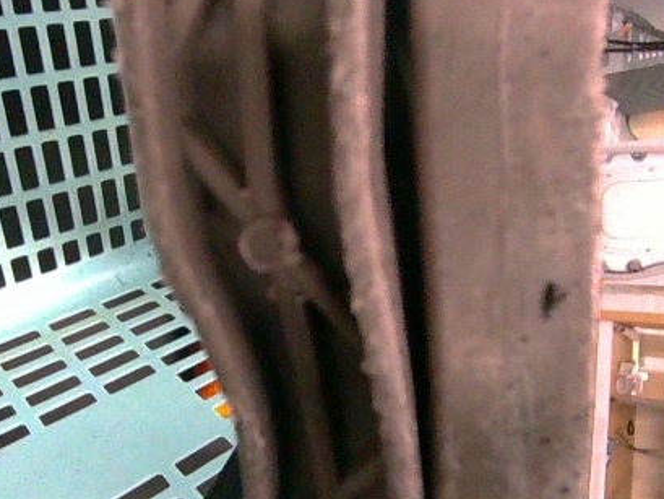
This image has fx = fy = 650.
Query: Which has more distance from the camera: the spot at (166,451) or the spot at (80,277)?
Result: the spot at (80,277)
Query: what depth is the spot at (77,342) at
Give it in centimetres.
Result: approximately 29.8 centimeters
Query: Camera distance of the spot at (18,436), in centimetres?
Result: approximately 25.1 centimeters
